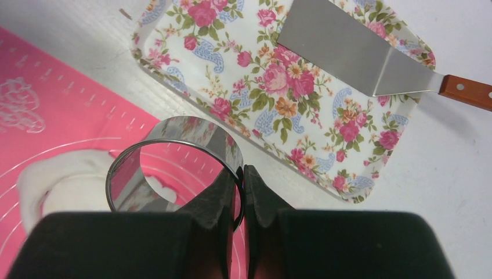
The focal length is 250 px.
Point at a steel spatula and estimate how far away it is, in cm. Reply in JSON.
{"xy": [323, 35], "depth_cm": 27.4}
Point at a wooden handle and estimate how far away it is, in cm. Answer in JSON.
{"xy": [469, 91], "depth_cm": 26.6}
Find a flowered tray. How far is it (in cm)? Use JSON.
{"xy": [207, 49], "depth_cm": 24.2}
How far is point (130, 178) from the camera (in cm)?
15.0
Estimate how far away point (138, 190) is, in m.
0.156
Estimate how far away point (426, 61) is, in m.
0.309
